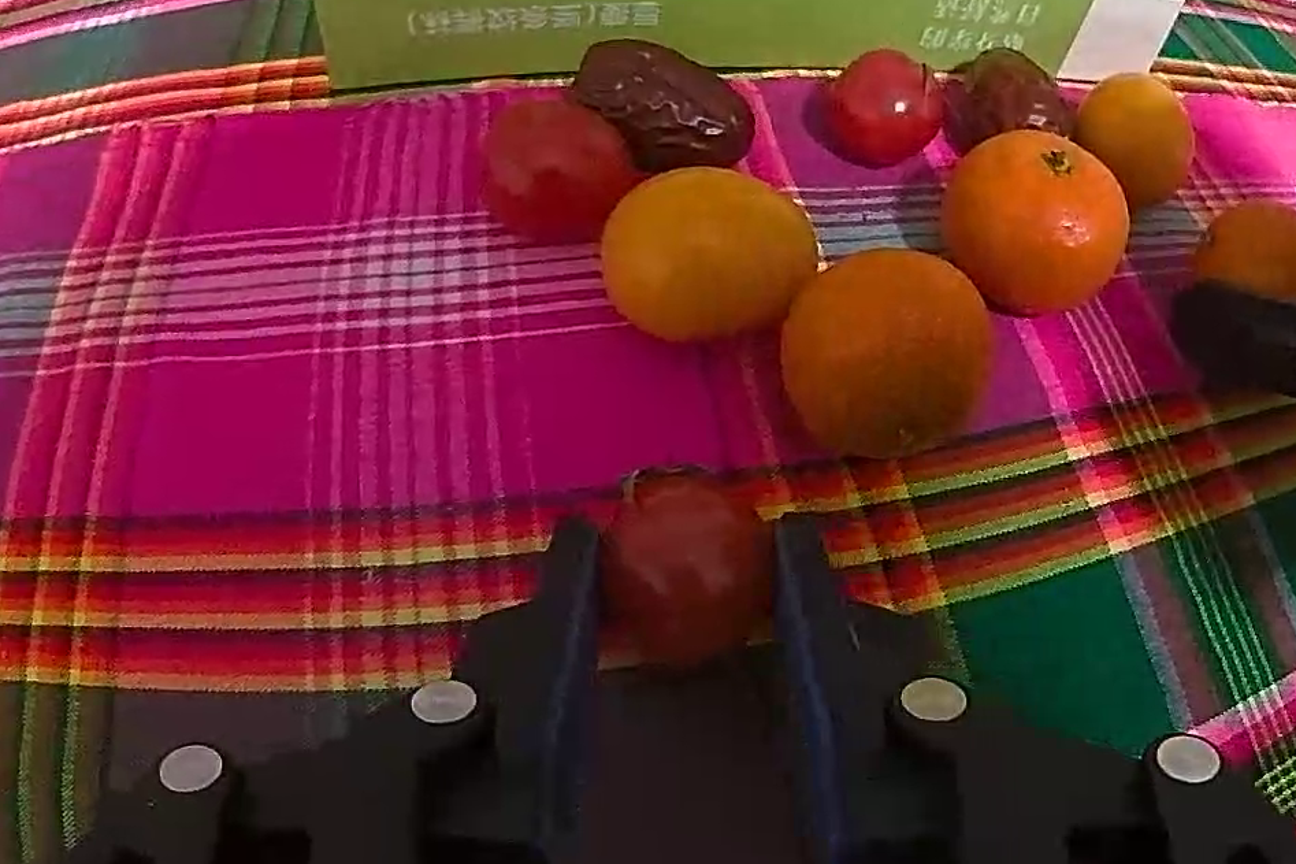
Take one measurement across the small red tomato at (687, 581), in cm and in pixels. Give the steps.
Actual size: about 2.9 cm
Edge pixels: (687, 470), (687, 666)
Size in the image = 666 - 470 = 196 px
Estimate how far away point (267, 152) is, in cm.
17.7
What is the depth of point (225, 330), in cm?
14.8
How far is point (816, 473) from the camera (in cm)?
14.5
